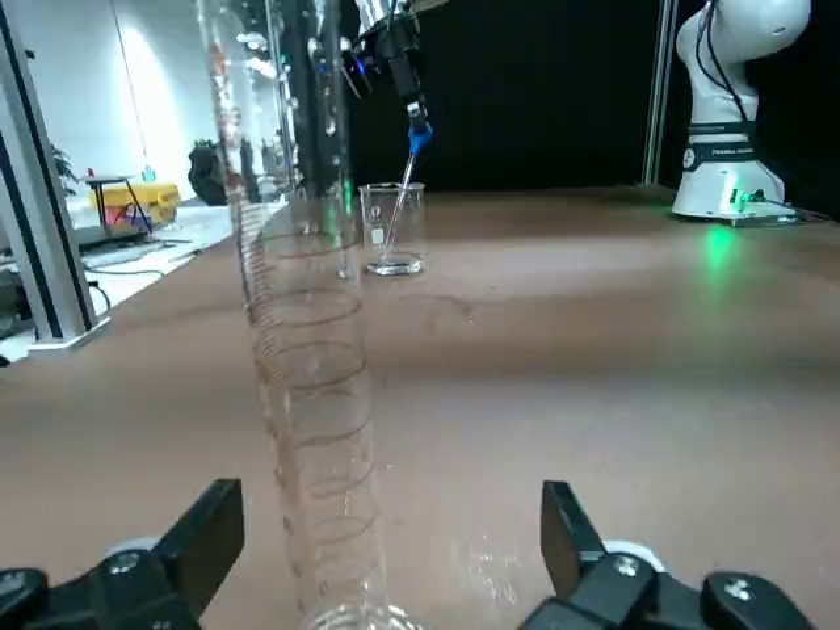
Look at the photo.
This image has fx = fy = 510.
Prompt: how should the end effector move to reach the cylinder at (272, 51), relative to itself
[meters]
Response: left by 0.023 m; up by 0.114 m; back by 0.033 m

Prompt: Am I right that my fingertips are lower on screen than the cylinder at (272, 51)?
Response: yes

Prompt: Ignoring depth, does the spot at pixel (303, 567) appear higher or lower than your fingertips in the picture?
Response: lower

